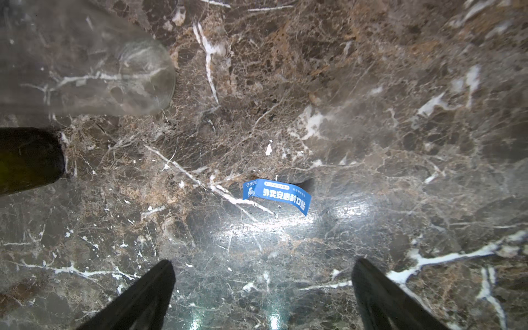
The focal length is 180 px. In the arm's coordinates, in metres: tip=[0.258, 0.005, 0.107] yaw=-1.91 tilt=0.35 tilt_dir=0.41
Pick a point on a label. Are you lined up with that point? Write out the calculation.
Label: pixel (276, 195)
Spot straight below the gripper: (287, 196)
Error right in the image ~ -0.012 m
Error up in the image ~ 0.000 m
Image right, in the arm's axes = (cos(yaw), sin(yaw)) = (cos(-1.91), sin(-1.91)) = (-0.333, -0.943)
Image up, in the arm's axes = (-sin(yaw), cos(yaw)) = (0.943, -0.333)
Move = error right * image right + error up * image up = -0.012 * (-0.333, -0.943) + 0.000 * (0.943, -0.333) = (0.004, 0.011) m
New position = tip + move = (0.258, 0.005) + (0.004, 0.011) = (0.262, 0.016) m
Length of the move = sqrt(0.004**2 + 0.011**2) = 0.012 m
Lined up (within 0.02 m)? 0.012 < 0.02, so yes
